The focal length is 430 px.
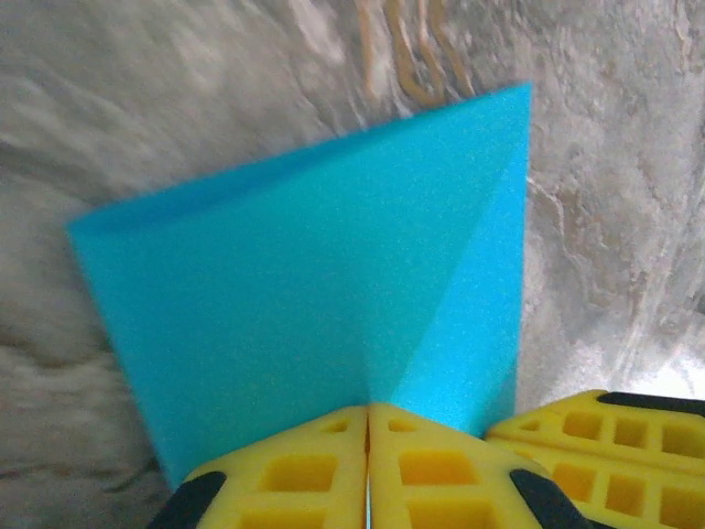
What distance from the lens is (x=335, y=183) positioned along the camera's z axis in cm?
6.9

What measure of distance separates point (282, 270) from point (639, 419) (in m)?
0.112

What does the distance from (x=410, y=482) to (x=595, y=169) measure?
11.2cm

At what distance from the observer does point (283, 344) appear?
7.2cm

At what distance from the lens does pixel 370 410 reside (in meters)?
0.084

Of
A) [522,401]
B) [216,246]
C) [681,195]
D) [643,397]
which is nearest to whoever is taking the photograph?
[216,246]

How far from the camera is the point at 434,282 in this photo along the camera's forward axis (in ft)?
0.312

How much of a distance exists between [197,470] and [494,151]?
0.276 feet

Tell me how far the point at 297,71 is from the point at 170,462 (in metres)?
0.060

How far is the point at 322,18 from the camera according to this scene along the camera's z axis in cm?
6.1

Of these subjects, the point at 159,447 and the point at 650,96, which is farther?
the point at 650,96

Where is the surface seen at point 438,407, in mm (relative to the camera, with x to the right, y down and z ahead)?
(21, 37, 111)

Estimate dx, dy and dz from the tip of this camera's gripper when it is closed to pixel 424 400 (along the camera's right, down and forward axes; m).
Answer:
(0.015, -0.002, 0.013)

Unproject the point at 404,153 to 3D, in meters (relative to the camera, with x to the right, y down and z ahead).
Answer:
(0.008, -0.020, 0.077)

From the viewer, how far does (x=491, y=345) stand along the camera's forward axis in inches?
4.78

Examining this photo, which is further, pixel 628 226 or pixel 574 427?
pixel 628 226

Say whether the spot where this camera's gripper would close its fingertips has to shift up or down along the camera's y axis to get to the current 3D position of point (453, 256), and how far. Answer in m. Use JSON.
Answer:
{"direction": "up", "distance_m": 0.037}

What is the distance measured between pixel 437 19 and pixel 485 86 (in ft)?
0.063

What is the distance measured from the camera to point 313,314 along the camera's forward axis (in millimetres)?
74

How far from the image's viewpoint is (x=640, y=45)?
13.0 centimetres

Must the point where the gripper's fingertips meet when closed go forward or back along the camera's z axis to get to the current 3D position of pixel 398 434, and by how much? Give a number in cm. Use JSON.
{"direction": "back", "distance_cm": 1.9}

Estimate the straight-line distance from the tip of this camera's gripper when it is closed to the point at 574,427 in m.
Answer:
0.073

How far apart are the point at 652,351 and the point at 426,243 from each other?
235 millimetres

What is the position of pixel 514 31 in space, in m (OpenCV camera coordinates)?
(0.033, -0.049, 0.090)

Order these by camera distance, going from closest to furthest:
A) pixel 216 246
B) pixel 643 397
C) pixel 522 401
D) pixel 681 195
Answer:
pixel 216 246 → pixel 643 397 → pixel 522 401 → pixel 681 195

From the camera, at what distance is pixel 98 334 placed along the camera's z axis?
2.13 inches
